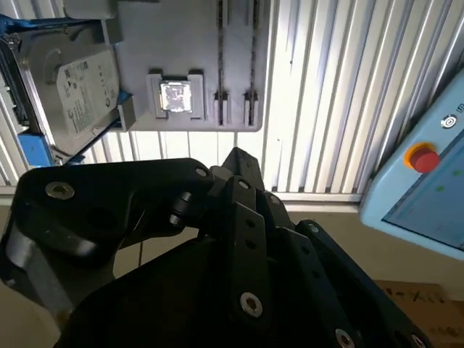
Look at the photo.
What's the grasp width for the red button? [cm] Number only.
3.2

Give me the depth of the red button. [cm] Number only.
34.0

